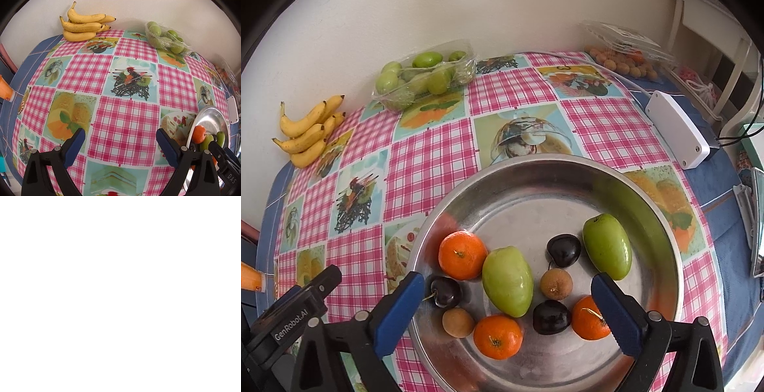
closest to lens, the spot at pixel (72, 38) or the spot at pixel (124, 120) ... the spot at pixel (124, 120)
closer: the spot at pixel (78, 56) or the counter at (125, 119) ... the counter at (125, 119)
proximity winner the spot at pixel (114, 120) vs the spot at pixel (126, 62) ... the spot at pixel (114, 120)
the spot at pixel (104, 64) distance to camera ... 8.6 in
the spot at pixel (120, 165) camera depth ... 5.4 in
distance from the counter at (125, 119) to the spot at pixel (126, 62) ... 5.6 in
